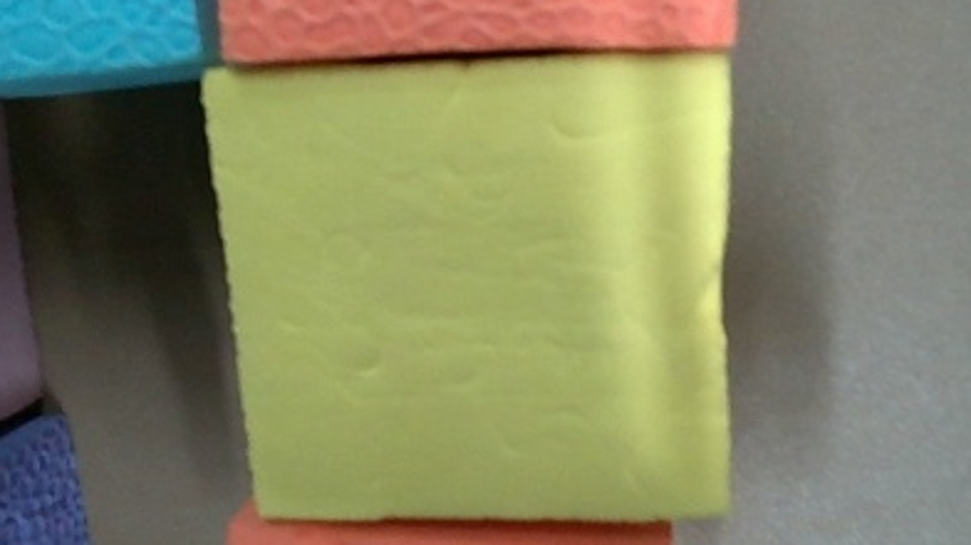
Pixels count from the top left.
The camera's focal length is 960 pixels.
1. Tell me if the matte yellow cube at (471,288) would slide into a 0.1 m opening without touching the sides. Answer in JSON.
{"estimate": true}
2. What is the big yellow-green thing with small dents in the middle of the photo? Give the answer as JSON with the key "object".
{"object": "block"}
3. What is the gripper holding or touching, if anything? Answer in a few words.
Can't tell; no gripper in view
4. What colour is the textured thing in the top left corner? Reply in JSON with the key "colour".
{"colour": "light blue"}
